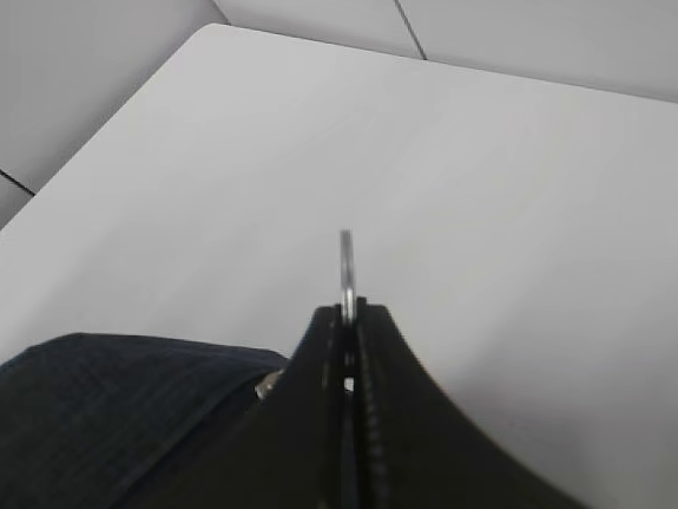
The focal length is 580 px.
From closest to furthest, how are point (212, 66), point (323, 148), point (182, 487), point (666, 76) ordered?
1. point (182, 487)
2. point (666, 76)
3. point (323, 148)
4. point (212, 66)

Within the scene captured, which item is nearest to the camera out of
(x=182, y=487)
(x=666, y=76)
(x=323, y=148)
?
(x=182, y=487)

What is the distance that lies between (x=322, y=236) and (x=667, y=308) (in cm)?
21.9

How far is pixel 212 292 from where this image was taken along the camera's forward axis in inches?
17.04

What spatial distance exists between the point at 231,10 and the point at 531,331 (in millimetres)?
565

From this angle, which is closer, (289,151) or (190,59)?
(289,151)

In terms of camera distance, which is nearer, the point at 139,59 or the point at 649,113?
the point at 649,113

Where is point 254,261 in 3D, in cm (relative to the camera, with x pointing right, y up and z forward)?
(-6.2, -0.5, 42.8)

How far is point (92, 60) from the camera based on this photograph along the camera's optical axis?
0.692 m

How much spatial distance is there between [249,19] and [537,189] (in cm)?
46.7

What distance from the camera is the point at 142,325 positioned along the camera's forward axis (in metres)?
0.454

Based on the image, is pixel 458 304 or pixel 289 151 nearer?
pixel 458 304

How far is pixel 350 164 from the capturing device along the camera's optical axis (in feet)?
1.416

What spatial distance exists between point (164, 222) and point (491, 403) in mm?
350

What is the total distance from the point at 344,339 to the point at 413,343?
222mm

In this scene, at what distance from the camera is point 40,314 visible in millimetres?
546

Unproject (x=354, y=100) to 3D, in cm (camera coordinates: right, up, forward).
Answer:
(1.3, 12.7, 47.4)

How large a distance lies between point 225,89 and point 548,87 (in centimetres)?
36.0

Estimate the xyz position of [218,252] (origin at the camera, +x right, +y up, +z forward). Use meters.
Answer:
(-0.094, 0.002, 0.457)

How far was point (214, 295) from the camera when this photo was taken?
430mm

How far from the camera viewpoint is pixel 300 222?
16.75 inches

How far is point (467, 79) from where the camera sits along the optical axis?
415 millimetres

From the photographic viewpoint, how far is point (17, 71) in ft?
2.133
